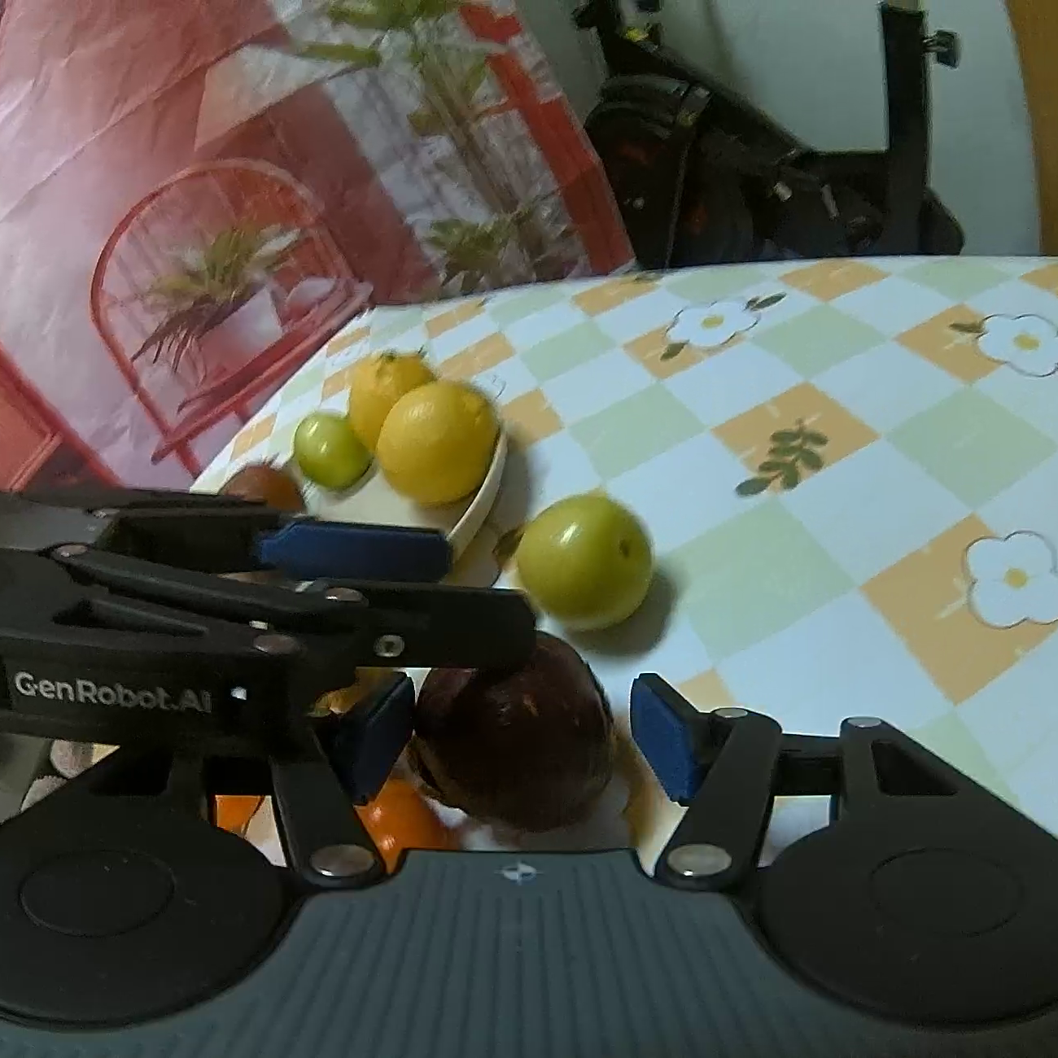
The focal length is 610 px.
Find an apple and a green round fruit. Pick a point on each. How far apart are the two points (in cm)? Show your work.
Apple: at (584, 560), depth ≈ 19.0 cm
Green round fruit: at (330, 456), depth ≈ 34.0 cm
Gap in the image plane ≈ 14.1 cm
Depth gap = 34.0 - 19.0 = 15.0 cm
Distance = √(gap in the image plane² + depth gap²) = √(14.1² + 15.0²) = 20.6 cm
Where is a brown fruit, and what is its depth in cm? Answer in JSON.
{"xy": [516, 751], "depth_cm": 12.0}
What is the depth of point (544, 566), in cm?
20.0
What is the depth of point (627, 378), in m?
0.319
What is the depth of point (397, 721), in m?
0.122
